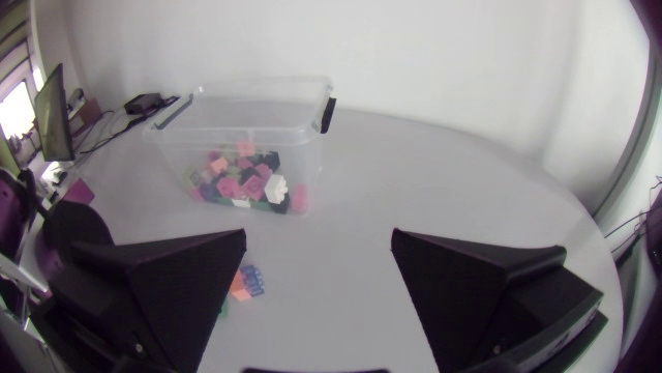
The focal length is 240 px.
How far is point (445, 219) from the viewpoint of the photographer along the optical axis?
1.171 ft

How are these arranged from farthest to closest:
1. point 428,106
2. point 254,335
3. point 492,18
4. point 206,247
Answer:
1. point 428,106
2. point 492,18
3. point 254,335
4. point 206,247

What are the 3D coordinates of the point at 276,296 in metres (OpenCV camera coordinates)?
(-0.060, 0.163, 0.280)

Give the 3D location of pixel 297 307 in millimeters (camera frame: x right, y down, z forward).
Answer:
(-31, 171, 269)

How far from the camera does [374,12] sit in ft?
1.519

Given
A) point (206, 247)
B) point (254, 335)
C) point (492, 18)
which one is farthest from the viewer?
point (492, 18)

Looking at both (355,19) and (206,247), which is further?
(355,19)

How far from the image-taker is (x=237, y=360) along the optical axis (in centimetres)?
21.0

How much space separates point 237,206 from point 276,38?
1.608 ft

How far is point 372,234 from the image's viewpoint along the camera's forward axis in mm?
348

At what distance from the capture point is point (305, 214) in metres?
0.384

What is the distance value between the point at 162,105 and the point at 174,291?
1.072 meters

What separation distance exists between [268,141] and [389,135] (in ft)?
1.241

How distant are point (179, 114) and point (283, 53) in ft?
1.245

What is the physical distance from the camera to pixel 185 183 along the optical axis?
0.376 meters

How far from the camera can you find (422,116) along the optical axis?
1.964 feet

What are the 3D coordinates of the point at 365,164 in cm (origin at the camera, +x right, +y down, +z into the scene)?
(8.9, -2.1, 47.3)

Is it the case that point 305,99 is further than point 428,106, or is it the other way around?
point 428,106

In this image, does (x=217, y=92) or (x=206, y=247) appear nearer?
(x=206, y=247)

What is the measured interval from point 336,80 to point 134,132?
2.556 feet

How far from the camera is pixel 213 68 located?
0.734 metres

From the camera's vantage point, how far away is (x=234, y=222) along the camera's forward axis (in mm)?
377

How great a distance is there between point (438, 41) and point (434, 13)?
72mm
